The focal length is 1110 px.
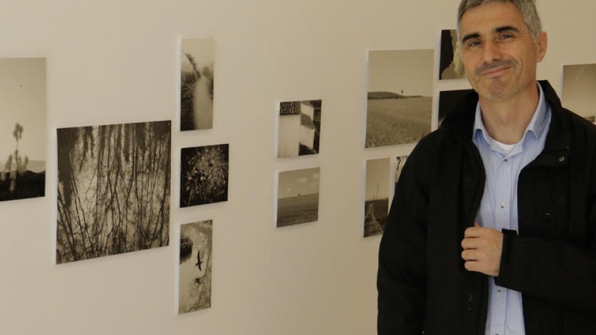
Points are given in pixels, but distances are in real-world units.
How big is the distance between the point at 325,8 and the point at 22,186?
1063 millimetres

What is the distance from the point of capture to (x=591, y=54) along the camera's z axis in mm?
4053

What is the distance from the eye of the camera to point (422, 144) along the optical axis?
270 centimetres

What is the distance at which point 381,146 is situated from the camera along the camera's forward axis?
338 centimetres

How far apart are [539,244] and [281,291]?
0.92m

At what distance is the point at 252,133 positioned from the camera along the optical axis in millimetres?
3012

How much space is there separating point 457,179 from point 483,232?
153 millimetres

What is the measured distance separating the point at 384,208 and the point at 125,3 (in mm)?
1157

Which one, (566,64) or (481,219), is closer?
(481,219)

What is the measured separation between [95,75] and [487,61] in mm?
919

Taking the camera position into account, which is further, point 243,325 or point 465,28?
point 243,325

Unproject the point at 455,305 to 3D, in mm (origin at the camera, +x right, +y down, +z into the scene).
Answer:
(365, 319, 2566)

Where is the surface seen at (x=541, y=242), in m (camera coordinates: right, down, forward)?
(0.55, 0.17, 2.51)

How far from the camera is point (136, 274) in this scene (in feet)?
9.23

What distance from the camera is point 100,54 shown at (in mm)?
2635

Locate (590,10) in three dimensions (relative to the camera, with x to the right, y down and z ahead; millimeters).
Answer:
(1059, -568, 4027)

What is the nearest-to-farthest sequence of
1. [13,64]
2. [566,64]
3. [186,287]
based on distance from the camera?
[13,64]
[186,287]
[566,64]

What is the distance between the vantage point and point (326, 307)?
334 centimetres

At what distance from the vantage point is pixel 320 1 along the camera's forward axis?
123 inches

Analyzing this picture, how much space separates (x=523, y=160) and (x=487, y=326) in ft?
1.30

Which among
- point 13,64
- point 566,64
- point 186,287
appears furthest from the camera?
point 566,64

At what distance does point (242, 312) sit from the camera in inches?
122
